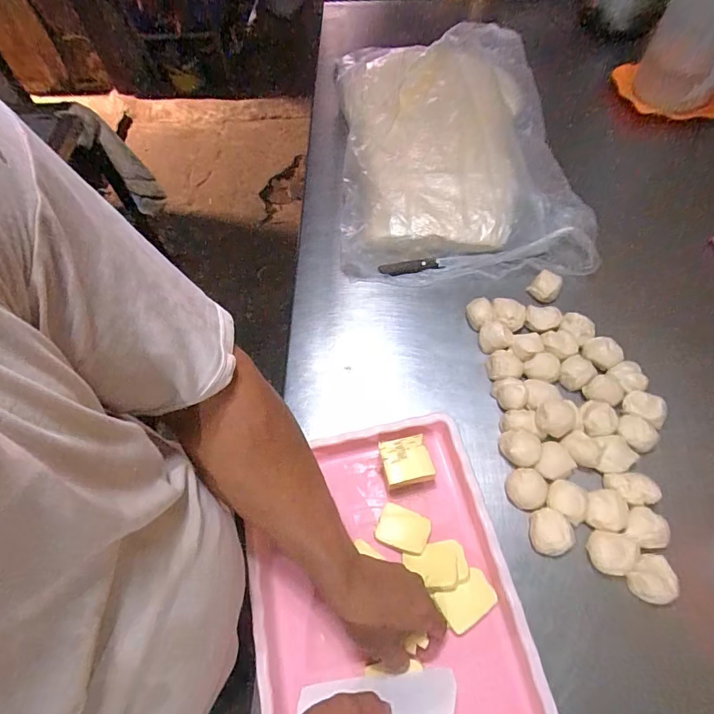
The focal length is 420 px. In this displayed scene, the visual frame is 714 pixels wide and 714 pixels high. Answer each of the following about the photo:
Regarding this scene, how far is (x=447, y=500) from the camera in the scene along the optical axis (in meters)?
0.505

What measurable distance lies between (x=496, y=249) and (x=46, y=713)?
0.686 meters

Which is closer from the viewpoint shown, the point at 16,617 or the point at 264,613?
the point at 16,617

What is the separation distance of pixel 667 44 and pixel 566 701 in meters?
1.047

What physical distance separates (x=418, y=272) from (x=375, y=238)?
8.8 centimetres

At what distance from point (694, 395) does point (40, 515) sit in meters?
0.727

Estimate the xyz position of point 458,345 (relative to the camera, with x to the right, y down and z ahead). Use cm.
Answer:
(15.3, -1.7, 62.8)

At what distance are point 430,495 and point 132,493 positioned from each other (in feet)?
1.197

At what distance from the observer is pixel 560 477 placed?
512 millimetres

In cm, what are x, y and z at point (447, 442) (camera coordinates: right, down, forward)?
(11.2, 10.6, 52.0)

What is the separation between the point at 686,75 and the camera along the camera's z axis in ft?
2.472

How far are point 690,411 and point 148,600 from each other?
0.671m

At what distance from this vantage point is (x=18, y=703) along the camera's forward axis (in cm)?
18.7

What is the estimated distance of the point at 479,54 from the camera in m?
0.849

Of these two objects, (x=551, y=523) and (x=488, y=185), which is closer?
(x=551, y=523)

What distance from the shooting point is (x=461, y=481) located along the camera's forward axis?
506 millimetres

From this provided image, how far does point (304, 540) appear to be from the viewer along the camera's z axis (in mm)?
361

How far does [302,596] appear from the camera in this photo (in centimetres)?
46.4

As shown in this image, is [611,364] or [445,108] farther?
[445,108]

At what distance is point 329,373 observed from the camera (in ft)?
2.000

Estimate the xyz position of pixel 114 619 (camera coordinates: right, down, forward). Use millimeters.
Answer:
(-138, 149, 238)

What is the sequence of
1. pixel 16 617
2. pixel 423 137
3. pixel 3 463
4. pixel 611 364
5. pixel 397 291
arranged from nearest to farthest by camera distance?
pixel 3 463, pixel 16 617, pixel 611 364, pixel 397 291, pixel 423 137

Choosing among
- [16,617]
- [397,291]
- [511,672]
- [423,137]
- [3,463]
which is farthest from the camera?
[423,137]
